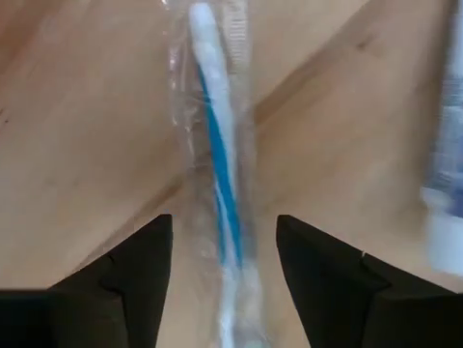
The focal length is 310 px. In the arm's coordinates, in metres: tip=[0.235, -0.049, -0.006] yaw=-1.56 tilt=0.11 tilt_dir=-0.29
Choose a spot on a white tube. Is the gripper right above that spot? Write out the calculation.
White tube: pixel (461, 165)
Where the gripper would land: (225, 223)
Error right in the image ≈ 0.072 m
Error up in the image ≈ 0.024 m
Image right, in the arm's axes = (cos(yaw), sin(yaw)) = (cos(-1.56), sin(-1.56)) = (0.011, -1.000)
Image up, in the arm's axes = (-sin(yaw), cos(yaw)) = (1.000, 0.011)
Move = error right * image right + error up * image up = 0.072 * (0.011, -1.000) + 0.024 * (1.000, 0.011) = (0.025, -0.072) m
Goal = tip + move = (0.235, -0.049) + (0.025, -0.072) = (0.260, -0.121) m
Length of the move = sqrt(0.025^2 + (-0.072)^2) = 0.076 m
Lined up (within 0.02 m)? 0.076 >= 0.02, so no
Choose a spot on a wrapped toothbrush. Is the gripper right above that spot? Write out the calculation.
Wrapped toothbrush: pixel (215, 165)
Where the gripper would land: (225, 223)
Error right in the image ≈ -0.004 m
Error up in the image ≈ 0.022 m
Image right, in the arm's axes = (cos(yaw), sin(yaw)) = (cos(-1.56), sin(-1.56)) = (0.011, -1.000)
Image up, in the arm's axes = (-sin(yaw), cos(yaw)) = (1.000, 0.011)
Move = error right * image right + error up * image up = -0.004 * (0.011, -1.000) + 0.022 * (1.000, 0.011) = (0.022, 0.004) m
Goal = tip + move = (0.235, -0.049) + (0.022, 0.004) = (0.257, -0.045) m
Length of the move = sqrt(0.022^2 + 0.004^2) = 0.022 m
Lined up (within 0.02 m)? 0.022 >= 0.02, so no
